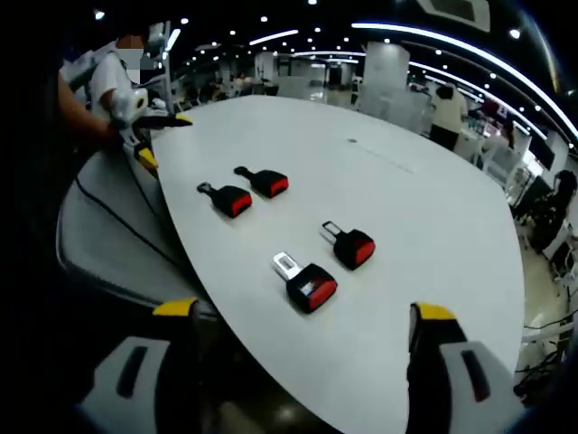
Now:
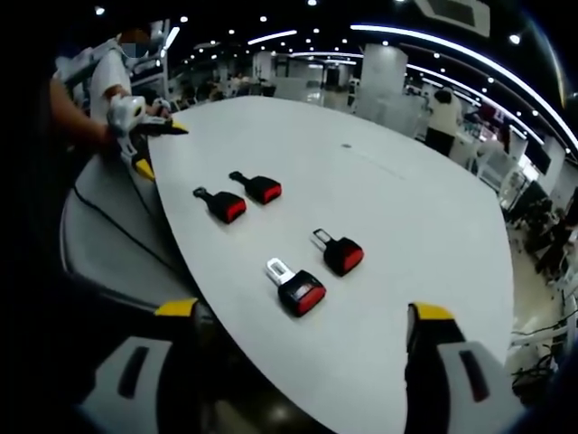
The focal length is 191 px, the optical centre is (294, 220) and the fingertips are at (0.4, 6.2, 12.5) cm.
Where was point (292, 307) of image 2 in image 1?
[301, 303]
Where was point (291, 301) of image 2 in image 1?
[300, 296]
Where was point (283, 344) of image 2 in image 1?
[292, 343]
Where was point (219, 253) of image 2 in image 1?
[224, 248]
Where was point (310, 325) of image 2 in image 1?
[320, 321]
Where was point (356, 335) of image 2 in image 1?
[369, 332]
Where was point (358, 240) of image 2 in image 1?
[368, 232]
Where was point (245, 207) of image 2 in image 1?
[250, 201]
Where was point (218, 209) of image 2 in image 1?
[222, 203]
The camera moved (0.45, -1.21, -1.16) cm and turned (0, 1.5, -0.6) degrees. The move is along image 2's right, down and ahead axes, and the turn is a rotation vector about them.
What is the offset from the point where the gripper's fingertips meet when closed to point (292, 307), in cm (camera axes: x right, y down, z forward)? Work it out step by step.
Same point in image 1: (301, 303)
Lens distortion: small
Without the rotation = (301, 303) rotated by (0, -1.5, 0.6) degrees = (295, 303)
Parallax in y = 303 − 307 = -4 px, too small to triangulate
Depth by eye ≈ 22.0 cm
Right of the camera ≈ -0.3 cm
Down from the camera ≈ 10.9 cm
Offset = (right, down, depth) − fingertips = (-0.3, 10.9, 22.0) − (0.4, 6.2, 12.5) = (-0.7, 4.7, 9.5) cm
Would closing now pinch that exact spot? no
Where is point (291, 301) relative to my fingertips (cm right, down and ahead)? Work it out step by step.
Same point in image 1: (300, 296)
Lens distortion: small
Without the rotation = (300, 296) rotated by (0, -1.5, 0.6) degrees = (294, 296)
Parallax in y = 296 − 301 = -5 px, too small to triangulate
Depth by eye ≈ 21.8 cm
Right of the camera ≈ -0.4 cm
Down from the camera ≈ 9.8 cm
Offset = (right, down, depth) − fingertips = (-0.4, 9.8, 21.8) − (0.4, 6.2, 12.5) = (-0.8, 3.6, 9.3) cm
Would closing now pinch that exact spot? no
